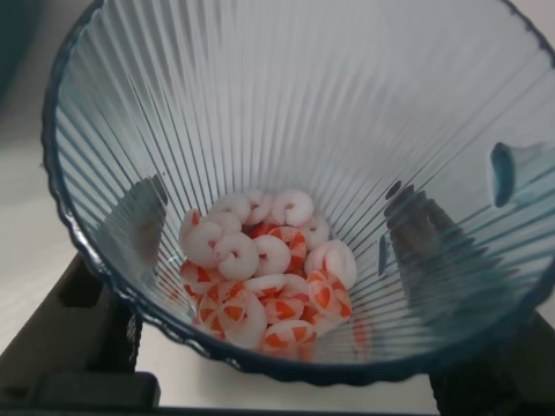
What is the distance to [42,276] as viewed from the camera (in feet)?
0.470

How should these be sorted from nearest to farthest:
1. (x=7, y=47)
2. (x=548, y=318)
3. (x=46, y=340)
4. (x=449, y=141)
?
(x=46, y=340)
(x=449, y=141)
(x=7, y=47)
(x=548, y=318)

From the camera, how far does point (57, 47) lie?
191 millimetres

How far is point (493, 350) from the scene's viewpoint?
0.252 ft

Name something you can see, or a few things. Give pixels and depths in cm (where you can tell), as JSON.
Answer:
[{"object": "solid", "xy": [263, 272], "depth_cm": 12.9}, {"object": "cup", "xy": [338, 127]}]

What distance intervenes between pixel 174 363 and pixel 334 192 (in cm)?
9.2

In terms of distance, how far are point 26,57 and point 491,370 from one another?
0.232 m

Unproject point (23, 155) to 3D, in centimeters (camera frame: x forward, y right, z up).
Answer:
(16.3, -11.8, 2.5)

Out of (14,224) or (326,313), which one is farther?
(14,224)

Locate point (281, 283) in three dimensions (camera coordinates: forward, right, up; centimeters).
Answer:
(12.6, 0.1, -2.5)

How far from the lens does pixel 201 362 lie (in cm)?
13.9

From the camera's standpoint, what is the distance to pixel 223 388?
13.6 centimetres

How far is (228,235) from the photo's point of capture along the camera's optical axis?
0.425 ft

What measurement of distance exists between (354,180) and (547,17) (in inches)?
7.80

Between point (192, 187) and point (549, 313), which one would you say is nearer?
point (192, 187)

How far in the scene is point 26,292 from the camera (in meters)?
0.140

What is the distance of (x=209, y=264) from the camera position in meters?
0.125
